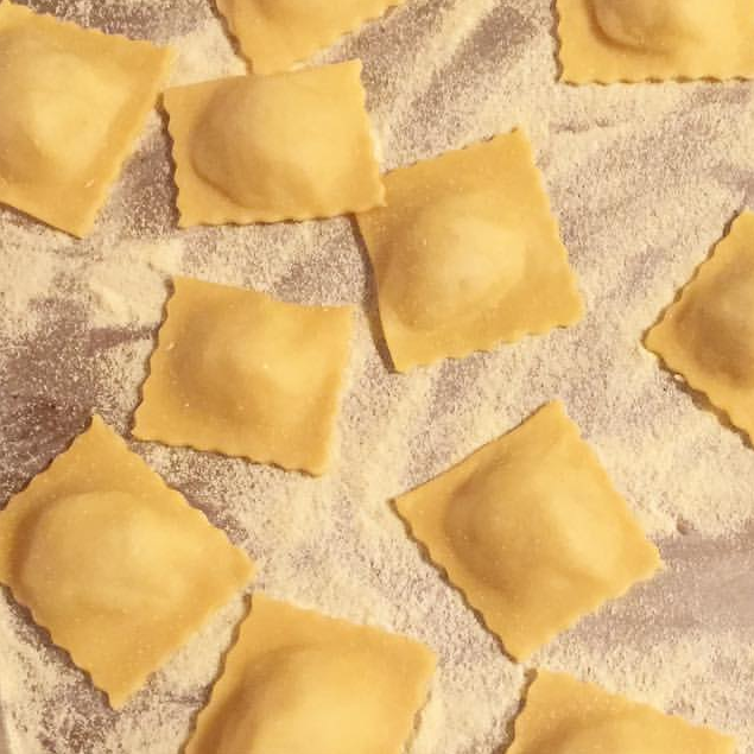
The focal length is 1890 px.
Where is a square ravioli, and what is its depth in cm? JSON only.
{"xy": [109, 559], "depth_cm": 49.1}
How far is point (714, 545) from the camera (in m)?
0.50
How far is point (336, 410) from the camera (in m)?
0.51
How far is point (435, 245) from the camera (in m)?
0.50
